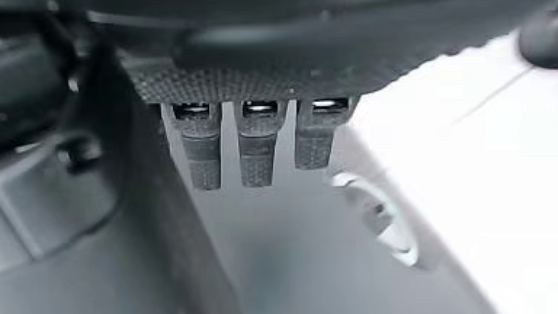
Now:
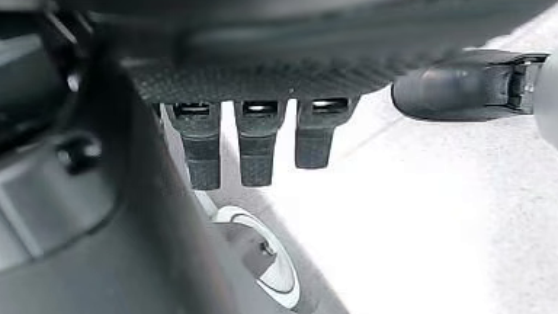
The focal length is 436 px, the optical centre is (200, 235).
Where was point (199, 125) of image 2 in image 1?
on the gripper
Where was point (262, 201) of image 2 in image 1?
[375, 167]
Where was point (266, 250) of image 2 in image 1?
[382, 213]
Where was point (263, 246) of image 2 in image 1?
[379, 209]
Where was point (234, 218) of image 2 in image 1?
[349, 184]
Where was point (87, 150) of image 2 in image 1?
on the gripper
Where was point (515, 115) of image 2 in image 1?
out of view
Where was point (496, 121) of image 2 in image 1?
out of view
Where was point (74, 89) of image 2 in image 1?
on the gripper
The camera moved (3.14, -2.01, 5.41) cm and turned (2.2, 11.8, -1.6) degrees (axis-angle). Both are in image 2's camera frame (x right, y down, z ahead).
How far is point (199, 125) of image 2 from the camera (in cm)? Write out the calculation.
Match in image 1: it moves with the camera, so can't triangulate
Depth by eye ≈ 12.6 cm
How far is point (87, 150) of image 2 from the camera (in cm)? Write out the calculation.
Match in image 1: it moves with the camera, so can't triangulate
Depth by eye ≈ 5.8 cm
